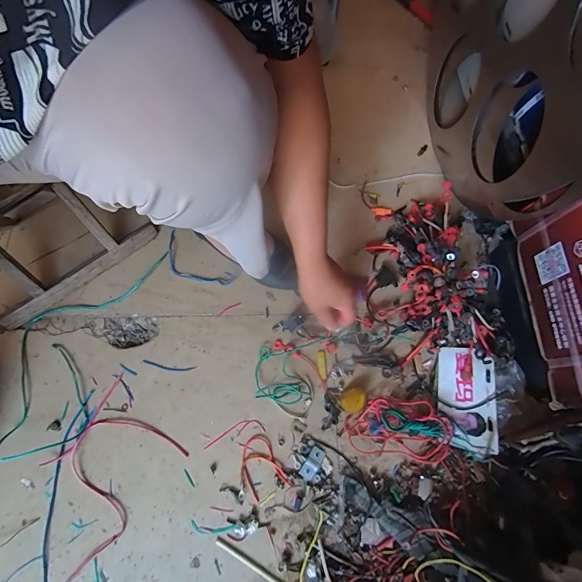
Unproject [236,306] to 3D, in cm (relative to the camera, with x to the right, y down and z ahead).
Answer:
(-9.7, 2.8, 60.7)

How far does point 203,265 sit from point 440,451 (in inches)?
19.68

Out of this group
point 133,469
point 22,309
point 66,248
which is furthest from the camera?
point 66,248

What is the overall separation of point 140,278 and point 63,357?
0.180 m

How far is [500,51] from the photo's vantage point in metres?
0.552

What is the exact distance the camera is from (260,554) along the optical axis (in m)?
0.481

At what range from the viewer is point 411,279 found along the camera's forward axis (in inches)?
22.54

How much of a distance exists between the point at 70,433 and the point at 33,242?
0.368 m

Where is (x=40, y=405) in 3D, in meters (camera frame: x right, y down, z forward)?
(-0.401, 0.184, 0.544)

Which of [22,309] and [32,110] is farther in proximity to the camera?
[22,309]

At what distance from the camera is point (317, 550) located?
477 mm

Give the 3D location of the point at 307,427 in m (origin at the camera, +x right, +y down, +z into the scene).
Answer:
(0.026, 0.217, 0.537)

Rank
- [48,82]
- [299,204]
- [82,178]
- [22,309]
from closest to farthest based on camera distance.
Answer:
[48,82] < [82,178] < [299,204] < [22,309]

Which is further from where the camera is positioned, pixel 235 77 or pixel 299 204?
pixel 299 204

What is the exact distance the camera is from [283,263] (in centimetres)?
58.0

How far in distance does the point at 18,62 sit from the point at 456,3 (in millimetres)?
778

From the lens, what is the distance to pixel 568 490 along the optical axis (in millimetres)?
485

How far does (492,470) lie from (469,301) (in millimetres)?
254

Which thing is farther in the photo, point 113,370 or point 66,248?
point 66,248

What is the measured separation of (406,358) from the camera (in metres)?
0.565

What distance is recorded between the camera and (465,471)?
0.511 metres

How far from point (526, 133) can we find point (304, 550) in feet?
2.300

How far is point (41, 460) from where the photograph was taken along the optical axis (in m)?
0.510
